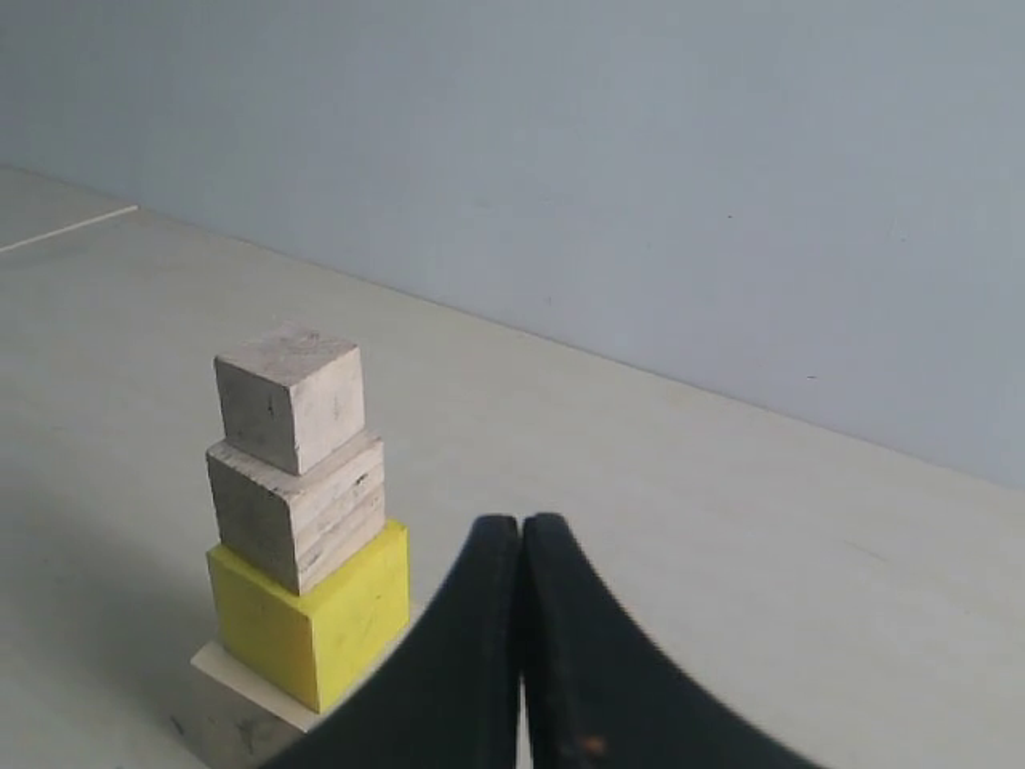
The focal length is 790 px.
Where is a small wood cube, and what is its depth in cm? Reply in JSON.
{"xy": [290, 385], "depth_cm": 28.1}
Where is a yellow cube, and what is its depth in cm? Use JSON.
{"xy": [311, 641], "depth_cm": 31.5}
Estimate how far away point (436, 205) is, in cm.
77.8
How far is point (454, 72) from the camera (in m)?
0.705
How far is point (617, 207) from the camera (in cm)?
68.5
